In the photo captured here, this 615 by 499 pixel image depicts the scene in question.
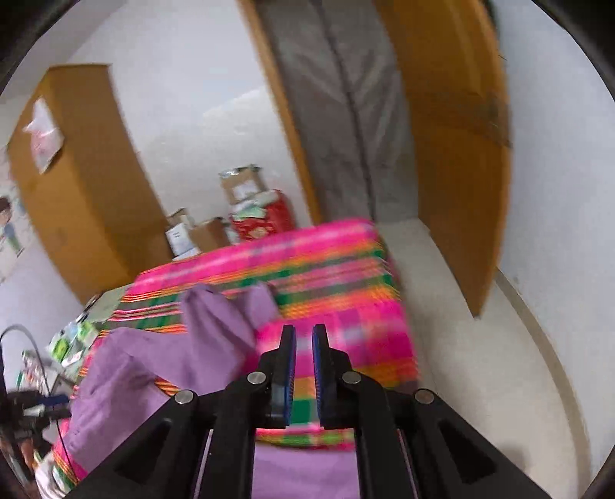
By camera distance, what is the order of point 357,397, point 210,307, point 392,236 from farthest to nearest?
point 392,236
point 210,307
point 357,397

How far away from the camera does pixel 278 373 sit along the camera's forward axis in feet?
0.26

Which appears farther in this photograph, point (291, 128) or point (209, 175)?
point (209, 175)

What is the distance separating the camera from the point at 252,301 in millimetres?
395

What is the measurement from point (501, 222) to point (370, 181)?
3.673 feet

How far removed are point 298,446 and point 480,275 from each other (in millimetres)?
1037

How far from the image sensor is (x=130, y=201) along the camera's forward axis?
108.2 cm

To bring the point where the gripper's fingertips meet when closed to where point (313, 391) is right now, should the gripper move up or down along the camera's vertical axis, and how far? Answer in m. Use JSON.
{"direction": "down", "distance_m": 0.115}

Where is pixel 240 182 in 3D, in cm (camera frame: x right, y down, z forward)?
(-36.2, -47.9, 121.4)

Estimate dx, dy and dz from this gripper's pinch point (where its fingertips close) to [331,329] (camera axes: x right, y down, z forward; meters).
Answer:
(0.037, 0.051, 0.204)

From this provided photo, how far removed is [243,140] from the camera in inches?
46.35

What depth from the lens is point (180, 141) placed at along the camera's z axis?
114.0cm

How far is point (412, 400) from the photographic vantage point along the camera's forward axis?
0.208 feet

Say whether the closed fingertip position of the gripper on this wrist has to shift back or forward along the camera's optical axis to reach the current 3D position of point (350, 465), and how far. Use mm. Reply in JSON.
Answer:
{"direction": "forward", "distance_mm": 45}

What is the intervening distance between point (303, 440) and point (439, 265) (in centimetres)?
138.0

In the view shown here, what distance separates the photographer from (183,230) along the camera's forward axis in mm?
1366

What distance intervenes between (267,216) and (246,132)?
52.4 cm

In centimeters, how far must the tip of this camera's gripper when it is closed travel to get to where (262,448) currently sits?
19.5

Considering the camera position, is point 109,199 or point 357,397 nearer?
point 357,397

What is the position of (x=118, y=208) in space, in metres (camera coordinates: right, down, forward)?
(-1.041, -0.340, 0.979)

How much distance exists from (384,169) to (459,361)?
135.7 cm

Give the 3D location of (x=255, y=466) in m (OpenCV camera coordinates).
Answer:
(-0.056, 0.224, 0.193)

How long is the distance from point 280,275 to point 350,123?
1.37 meters

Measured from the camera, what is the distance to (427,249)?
1.44 m

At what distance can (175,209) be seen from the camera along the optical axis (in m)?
1.42

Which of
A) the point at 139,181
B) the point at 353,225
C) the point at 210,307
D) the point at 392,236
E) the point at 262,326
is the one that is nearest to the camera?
the point at 210,307

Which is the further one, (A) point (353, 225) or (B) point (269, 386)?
(A) point (353, 225)
